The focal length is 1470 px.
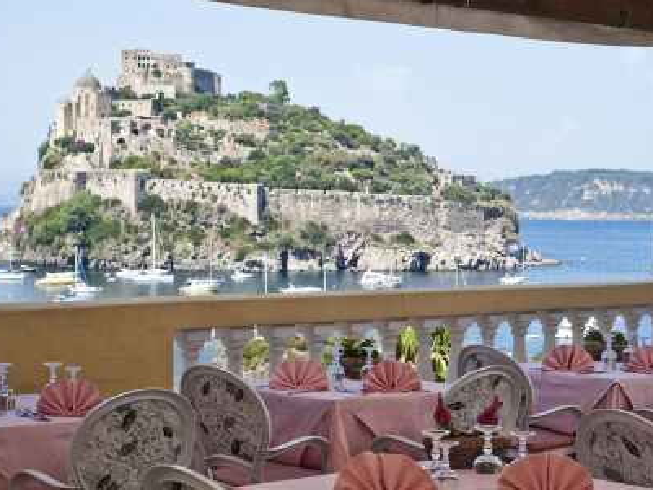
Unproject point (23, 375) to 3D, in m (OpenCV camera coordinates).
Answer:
(-1.31, 0.56, 6.39)

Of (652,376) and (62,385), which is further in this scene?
(652,376)

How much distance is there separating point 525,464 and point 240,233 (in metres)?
45.3

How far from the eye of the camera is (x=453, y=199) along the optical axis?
2062 inches

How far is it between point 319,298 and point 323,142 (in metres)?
43.7

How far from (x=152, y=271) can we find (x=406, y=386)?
42489 mm

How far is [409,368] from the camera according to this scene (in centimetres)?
614

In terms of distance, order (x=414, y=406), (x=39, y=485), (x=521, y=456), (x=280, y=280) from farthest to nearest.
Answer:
(x=280, y=280)
(x=414, y=406)
(x=39, y=485)
(x=521, y=456)

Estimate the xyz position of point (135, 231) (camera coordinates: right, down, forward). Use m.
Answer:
(-6.31, -0.43, 48.85)

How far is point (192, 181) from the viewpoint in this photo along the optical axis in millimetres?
48791

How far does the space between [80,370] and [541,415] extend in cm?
202

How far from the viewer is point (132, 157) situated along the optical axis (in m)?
47.6

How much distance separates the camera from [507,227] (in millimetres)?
55218

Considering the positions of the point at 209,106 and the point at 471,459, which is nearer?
the point at 471,459

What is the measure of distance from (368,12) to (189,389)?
2473mm

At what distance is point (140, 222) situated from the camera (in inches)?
1930

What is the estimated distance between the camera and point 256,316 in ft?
23.6

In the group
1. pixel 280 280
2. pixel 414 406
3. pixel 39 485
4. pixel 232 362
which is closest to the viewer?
pixel 39 485

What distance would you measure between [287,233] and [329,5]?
137ft

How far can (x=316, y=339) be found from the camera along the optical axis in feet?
24.7

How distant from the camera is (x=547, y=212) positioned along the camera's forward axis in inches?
2336

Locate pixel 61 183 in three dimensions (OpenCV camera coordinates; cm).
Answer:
(-866, -202, 4817)

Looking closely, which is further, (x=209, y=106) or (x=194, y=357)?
(x=209, y=106)
